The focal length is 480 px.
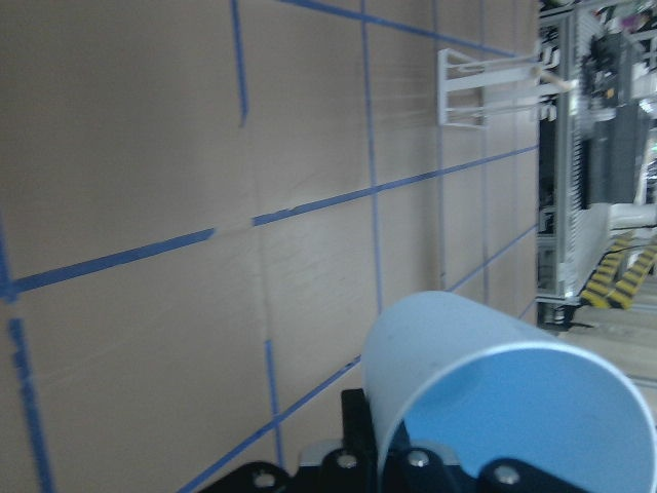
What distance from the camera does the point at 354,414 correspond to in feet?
0.456

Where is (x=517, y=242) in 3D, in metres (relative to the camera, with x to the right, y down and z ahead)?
(0.528, -0.016, 1.349)

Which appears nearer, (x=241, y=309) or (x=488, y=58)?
(x=241, y=309)

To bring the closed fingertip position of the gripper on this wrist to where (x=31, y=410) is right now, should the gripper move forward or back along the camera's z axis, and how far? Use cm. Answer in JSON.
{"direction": "forward", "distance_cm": 18.9}

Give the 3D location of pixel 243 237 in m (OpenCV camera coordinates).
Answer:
(-0.094, -0.011, 0.511)

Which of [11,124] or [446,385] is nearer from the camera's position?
[446,385]

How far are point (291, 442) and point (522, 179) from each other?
1049 mm

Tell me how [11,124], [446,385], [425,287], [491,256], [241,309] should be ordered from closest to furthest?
[446,385] → [11,124] → [241,309] → [425,287] → [491,256]

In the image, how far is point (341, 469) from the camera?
11.0 centimetres

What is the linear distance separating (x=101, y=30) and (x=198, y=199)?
0.161 metres

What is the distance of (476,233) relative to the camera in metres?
1.078

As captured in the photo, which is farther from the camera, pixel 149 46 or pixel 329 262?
pixel 329 262

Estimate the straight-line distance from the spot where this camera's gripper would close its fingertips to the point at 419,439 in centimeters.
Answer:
2.8

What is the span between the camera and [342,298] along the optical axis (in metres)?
0.667

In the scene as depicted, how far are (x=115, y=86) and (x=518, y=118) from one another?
1.150m

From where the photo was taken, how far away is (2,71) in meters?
0.324

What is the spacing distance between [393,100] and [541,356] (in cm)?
65.2

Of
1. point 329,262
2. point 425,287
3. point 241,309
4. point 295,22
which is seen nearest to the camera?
point 241,309

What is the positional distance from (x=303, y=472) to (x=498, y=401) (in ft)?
0.311

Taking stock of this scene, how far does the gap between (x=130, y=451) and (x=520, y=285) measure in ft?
4.016

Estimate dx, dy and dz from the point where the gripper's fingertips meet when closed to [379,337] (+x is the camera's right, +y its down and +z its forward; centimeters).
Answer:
(0.5, -2.6, 0.8)

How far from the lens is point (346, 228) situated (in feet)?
2.181

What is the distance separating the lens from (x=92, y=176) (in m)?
0.378

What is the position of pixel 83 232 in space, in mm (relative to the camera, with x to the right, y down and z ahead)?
(-195, -12, 374)

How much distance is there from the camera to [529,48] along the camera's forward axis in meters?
1.323

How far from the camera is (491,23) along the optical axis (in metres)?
1.075

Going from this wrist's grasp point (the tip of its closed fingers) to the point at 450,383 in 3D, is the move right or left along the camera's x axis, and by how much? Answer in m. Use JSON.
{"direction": "right", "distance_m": 0.035}
